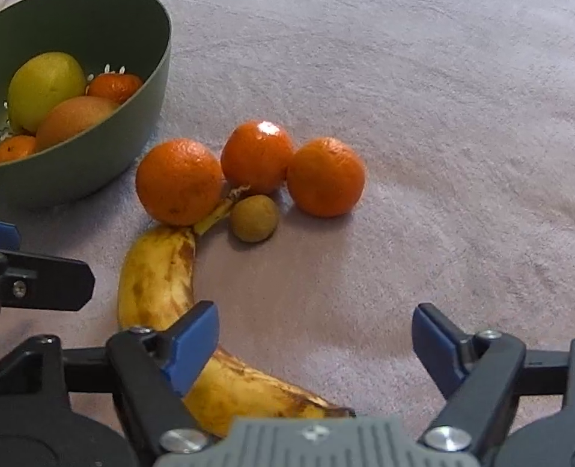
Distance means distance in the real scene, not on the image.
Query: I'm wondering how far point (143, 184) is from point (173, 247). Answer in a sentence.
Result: Taking depth into account, point (173, 247) and point (143, 184) are 0.037 m apart.
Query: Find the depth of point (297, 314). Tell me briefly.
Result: Point (297, 314) sits 0.234 m from the camera.
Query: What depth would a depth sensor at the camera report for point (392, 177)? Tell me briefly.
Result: The range from the camera to point (392, 177) is 0.284 m.
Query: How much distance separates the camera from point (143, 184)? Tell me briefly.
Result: The z-distance from the camera to point (143, 184) is 0.231 m.
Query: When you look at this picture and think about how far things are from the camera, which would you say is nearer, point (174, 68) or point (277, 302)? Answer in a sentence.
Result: Between point (174, 68) and point (277, 302), the one more in the foreground is point (277, 302).
